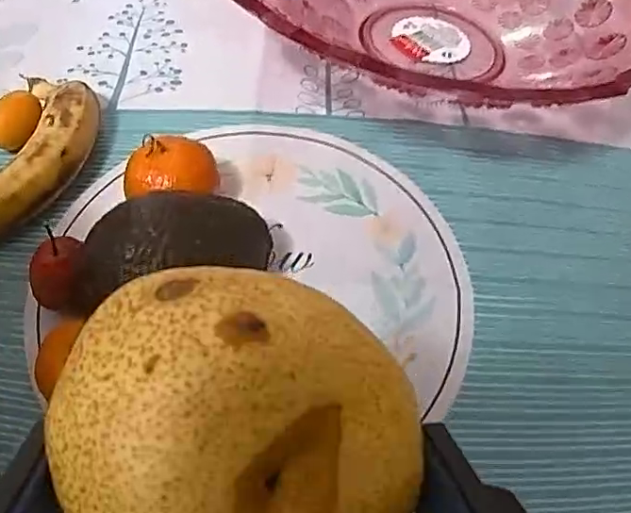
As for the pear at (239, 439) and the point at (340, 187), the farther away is the point at (340, 187).
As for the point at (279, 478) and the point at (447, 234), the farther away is the point at (447, 234).
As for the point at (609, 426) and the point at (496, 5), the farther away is the point at (496, 5).
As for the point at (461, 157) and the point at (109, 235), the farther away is the point at (461, 157).
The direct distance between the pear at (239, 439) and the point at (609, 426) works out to 20.9 centimetres.
